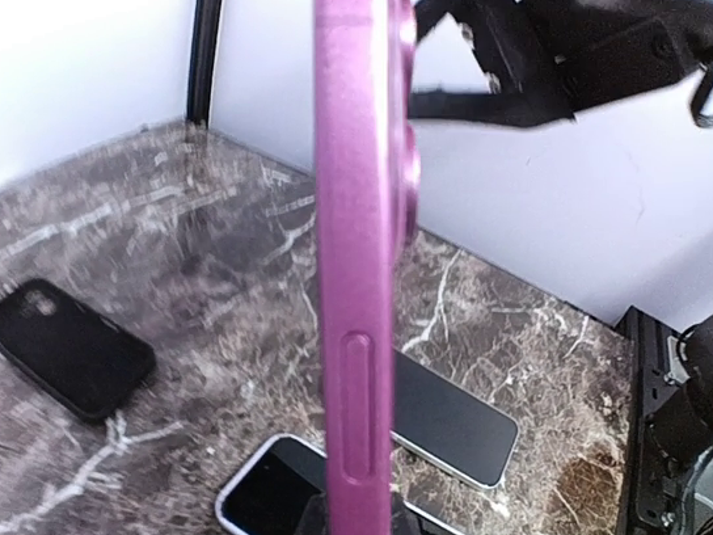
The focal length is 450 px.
**Question:** The spot at pixel (500, 365) or the spot at pixel (245, 93): which one is nearer the camera?
A) the spot at pixel (245, 93) B) the spot at pixel (500, 365)
**Answer:** B) the spot at pixel (500, 365)

**Question:** The spot at pixel (641, 9) or the spot at pixel (125, 58): which one is nearer the camera?
A) the spot at pixel (641, 9) B) the spot at pixel (125, 58)
**Answer:** A) the spot at pixel (641, 9)

**Question:** Work out how far the spot at pixel (245, 93) is from the spot at pixel (144, 387).
A) 0.259 meters B) 0.516 meters
**Answer:** B) 0.516 meters

**Question:** So how far away from us is the spot at pixel (144, 387) in this picture?
A) 0.166 meters B) 0.097 meters C) 0.483 meters D) 0.283 meters
**Answer:** D) 0.283 meters

**Question:** Tell me the distance from the viewpoint to the spot at pixel (448, 508).
A) 0.133 meters B) 0.263 meters C) 0.521 meters D) 1.033 meters
**Answer:** B) 0.263 meters

**Question:** How far does the camera sit from the spot at pixel (691, 467)?
A) 0.186 meters B) 0.298 meters
**Answer:** B) 0.298 meters

**Question:** Estimate the true distance between the spot at pixel (500, 365) and the spot at pixel (125, 58).
A) 1.656 meters B) 1.004 meters C) 0.608 meters D) 2.732 meters
**Answer:** C) 0.608 meters

